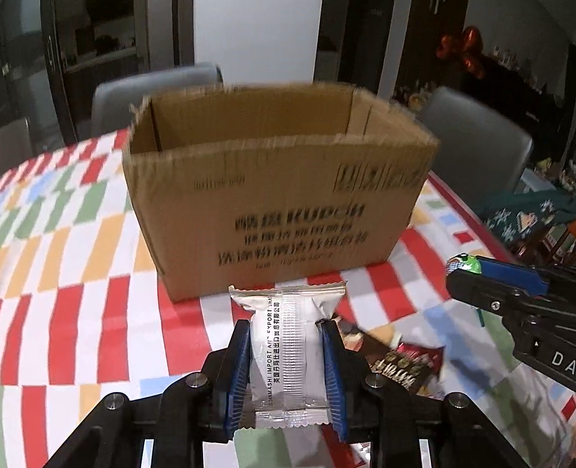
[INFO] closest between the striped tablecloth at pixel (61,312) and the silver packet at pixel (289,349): silver packet
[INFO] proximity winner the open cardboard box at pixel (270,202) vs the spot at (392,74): open cardboard box at pixel (270,202)
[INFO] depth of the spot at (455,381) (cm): 20.2
